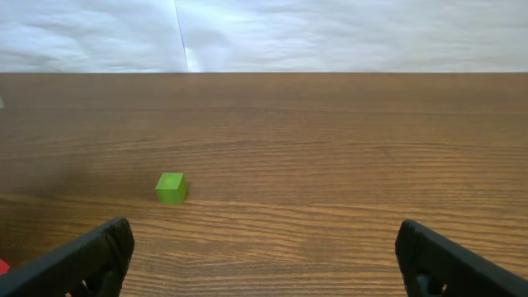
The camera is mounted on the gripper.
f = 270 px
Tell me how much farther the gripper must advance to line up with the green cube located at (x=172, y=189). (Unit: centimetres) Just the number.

18.1

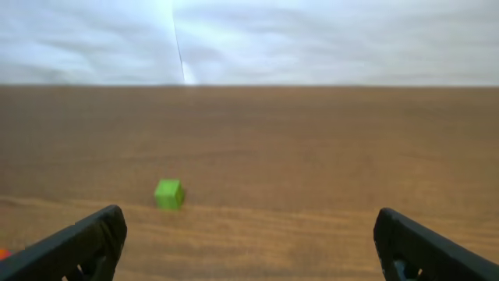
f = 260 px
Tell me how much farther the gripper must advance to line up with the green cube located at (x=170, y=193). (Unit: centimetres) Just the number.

17.9

